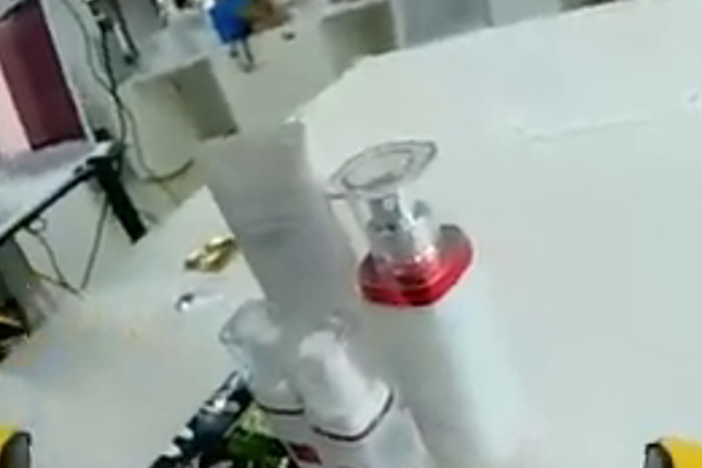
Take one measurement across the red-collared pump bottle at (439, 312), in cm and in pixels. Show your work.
Physical size ≈ 4.9 cm
Edges: (368, 338), (487, 295)
Size in pixels = √((487 - 368)² + (338 - 295)²) = 127 px
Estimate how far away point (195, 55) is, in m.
3.15
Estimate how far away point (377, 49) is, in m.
2.70
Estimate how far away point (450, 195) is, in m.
0.54
